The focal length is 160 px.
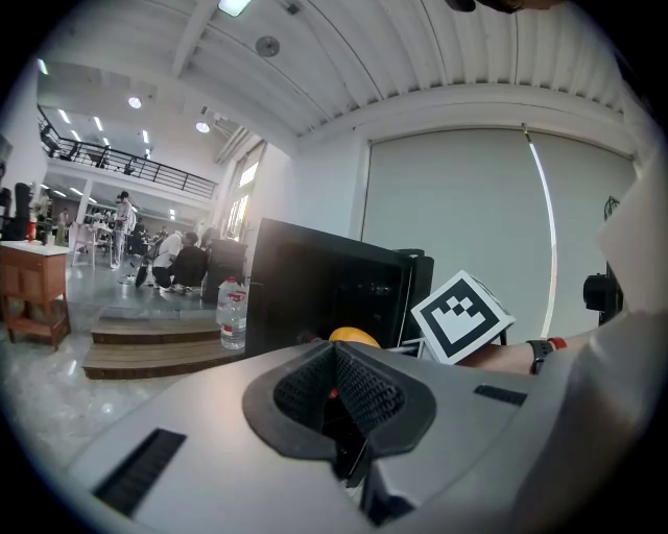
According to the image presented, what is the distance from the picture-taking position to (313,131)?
6.604 ft

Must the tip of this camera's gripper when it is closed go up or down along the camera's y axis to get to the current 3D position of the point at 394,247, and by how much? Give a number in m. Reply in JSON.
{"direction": "up", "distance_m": 0.231}

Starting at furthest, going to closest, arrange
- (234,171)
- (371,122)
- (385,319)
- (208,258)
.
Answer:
1. (234,171)
2. (208,258)
3. (371,122)
4. (385,319)

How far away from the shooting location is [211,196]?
493.9cm

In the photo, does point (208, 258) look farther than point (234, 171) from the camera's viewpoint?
No

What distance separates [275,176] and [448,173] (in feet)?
8.912

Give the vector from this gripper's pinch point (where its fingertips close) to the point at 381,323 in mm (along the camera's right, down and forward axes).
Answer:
(136, 124, 341)

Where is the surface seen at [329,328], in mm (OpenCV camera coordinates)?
(-21, 280, 676)

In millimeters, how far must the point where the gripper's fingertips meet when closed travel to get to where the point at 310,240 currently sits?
227

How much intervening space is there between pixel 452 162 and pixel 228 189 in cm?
660.5

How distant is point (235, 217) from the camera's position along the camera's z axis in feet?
13.507

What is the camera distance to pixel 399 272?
0.426m

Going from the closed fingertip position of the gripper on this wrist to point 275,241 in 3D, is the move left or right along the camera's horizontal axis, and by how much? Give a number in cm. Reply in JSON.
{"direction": "left", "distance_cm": 11.5}

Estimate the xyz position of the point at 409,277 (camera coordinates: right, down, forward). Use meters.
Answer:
(0.211, 0.036, 0.416)

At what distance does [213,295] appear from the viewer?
1.952m

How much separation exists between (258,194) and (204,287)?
205.9 cm

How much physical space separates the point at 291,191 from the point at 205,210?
16.445 ft

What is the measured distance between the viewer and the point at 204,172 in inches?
178.20

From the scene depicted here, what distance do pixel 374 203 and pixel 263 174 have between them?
259.6cm

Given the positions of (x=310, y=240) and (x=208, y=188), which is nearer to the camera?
(x=310, y=240)

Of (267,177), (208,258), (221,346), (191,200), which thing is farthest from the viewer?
(191,200)

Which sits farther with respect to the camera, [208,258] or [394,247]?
[208,258]

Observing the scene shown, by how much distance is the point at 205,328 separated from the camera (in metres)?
1.376

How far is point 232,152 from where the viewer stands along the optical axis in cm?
477.8

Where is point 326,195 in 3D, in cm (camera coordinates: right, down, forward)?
(-9.4, -84.5, 181.8)

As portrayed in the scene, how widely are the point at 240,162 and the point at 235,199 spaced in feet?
6.615

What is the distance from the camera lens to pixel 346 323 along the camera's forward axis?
582mm
